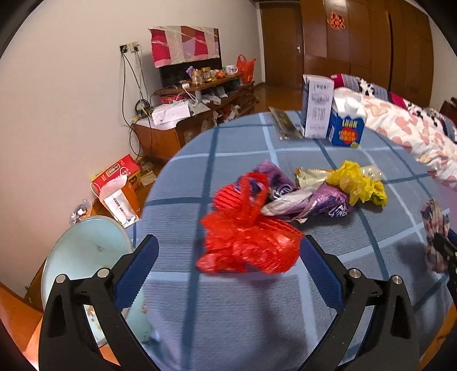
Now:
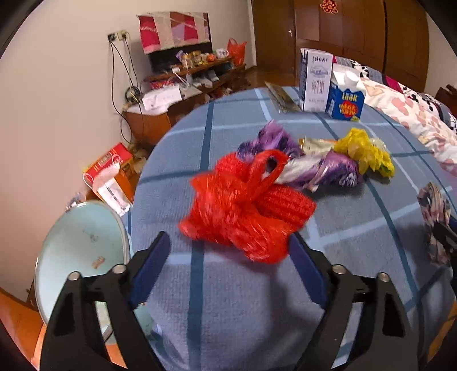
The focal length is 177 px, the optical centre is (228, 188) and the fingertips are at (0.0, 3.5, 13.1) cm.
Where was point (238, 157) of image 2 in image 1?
[235, 189]
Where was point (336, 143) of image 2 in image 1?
[330, 174]
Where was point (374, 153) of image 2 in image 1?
[365, 185]
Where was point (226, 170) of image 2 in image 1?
[224, 200]
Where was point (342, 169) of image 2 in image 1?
[332, 202]
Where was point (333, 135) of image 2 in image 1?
[330, 163]
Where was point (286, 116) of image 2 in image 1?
[286, 143]
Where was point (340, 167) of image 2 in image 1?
[329, 200]
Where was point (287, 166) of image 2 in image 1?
[278, 200]
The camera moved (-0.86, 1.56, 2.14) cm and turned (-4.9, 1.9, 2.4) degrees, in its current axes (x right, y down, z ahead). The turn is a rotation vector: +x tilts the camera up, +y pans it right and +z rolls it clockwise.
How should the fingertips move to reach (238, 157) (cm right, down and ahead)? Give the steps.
Match in image 1: (235, 189)
Lens distortion: small
Corrected for the turn = (235, 189) rotated by (4.9, -1.9, -2.4) degrees = (229, 174)
Parallax in y = 174 − 157 = 17 px
Pixels from centre = 174 − 188 = -14 px
Depth = (focal length × move down − pixels from centre × move ahead) ÷ parallax = (177 × 1.56 − (-14) × 2.14) ÷ 17 = (276.12 − (-29.96)) ÷ 17 = 306.08 ÷ 17 = 18.0 cm
Right of the camera = (x − centre x) × depth ÷ focal length = (238 − 228) × 18.0 ÷ 177 = 1.0 cm
Down from the camera = (y − centre y) × depth ÷ focal length = (157 − 188) × 18.0 ÷ 177 = -3.2 cm
From the fingertips = (right, down, depth) − fingertips = (1.0, -3.2, 18.0) − (0.0, 3.5, 13.1) = (1.0, -6.7, 4.9) cm
Would the fingertips close on that exact spot? no
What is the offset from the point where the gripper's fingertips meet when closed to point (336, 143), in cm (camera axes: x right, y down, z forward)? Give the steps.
Match in image 1: (330, 174)
Lens distortion: too large to triangulate
Estimated depth ≈ 18.2 cm
Right of the camera ≈ 13.0 cm
Down from the camera ≈ -5.4 cm
From the fingertips = (right, down, depth) − fingertips = (13.0, -5.4, 18.2) − (0.0, 3.5, 13.1) = (13.0, -8.9, 5.1) cm
Would the fingertips close on that exact spot? no
